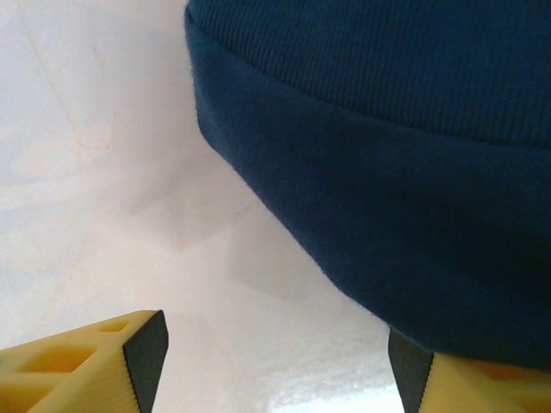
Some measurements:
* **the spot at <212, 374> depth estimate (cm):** 12.1
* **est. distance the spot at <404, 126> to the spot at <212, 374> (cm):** 10.5
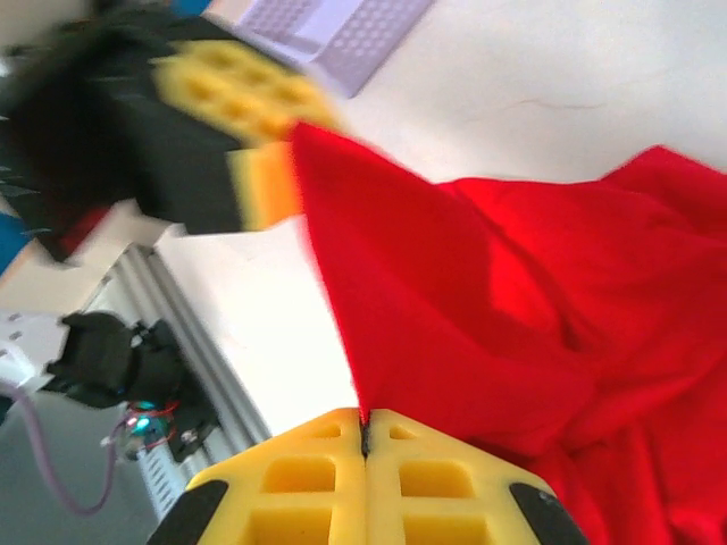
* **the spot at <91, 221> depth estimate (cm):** 15.4
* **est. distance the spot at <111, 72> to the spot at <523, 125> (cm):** 37.9
